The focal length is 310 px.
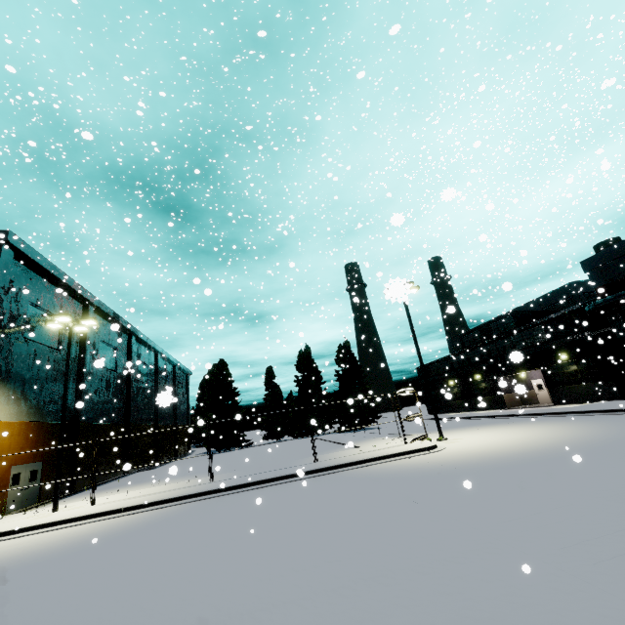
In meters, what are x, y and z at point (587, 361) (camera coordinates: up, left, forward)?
(-4.12, -22.94, 26.08)

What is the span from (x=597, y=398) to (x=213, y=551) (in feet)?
103

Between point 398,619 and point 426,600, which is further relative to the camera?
point 426,600

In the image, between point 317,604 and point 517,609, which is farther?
point 317,604

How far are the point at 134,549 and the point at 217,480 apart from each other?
8416mm

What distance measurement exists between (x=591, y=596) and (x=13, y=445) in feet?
86.1

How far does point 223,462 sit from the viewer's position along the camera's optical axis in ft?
93.0

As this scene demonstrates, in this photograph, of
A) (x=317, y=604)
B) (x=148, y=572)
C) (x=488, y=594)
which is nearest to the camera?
(x=488, y=594)

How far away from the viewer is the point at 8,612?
5953mm

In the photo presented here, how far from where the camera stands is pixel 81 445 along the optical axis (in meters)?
24.7

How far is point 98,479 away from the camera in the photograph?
2753 centimetres

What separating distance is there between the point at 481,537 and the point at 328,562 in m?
2.86

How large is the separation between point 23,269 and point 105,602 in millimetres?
23309

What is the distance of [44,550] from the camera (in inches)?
388

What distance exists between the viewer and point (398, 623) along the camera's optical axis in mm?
3857

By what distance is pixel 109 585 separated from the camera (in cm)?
642

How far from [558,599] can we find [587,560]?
120cm

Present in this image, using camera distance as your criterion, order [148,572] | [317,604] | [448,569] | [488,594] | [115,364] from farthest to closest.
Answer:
1. [115,364]
2. [148,572]
3. [448,569]
4. [317,604]
5. [488,594]

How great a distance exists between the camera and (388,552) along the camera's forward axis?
5793 millimetres

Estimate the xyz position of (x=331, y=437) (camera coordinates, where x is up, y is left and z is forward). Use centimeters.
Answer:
(-1362, -207, 3391)

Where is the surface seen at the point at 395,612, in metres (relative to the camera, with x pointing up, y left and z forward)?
(-3.91, -1.09, 4.07)

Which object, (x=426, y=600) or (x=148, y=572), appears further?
(x=148, y=572)

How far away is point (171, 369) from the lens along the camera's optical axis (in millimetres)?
54688
